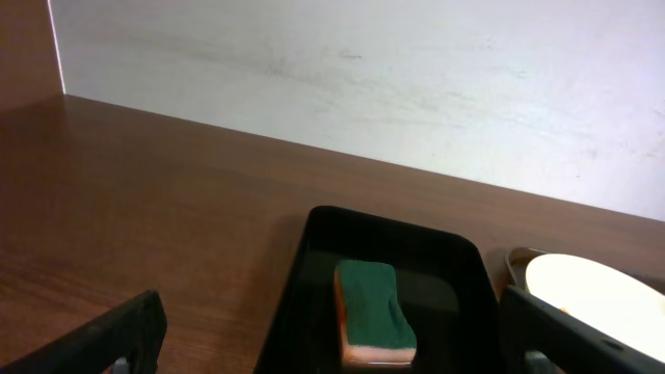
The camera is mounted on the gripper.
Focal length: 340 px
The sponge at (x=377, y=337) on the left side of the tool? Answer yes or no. No.
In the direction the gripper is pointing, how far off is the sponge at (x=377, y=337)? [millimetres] 113 mm.
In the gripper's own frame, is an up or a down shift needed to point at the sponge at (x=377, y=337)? Down.
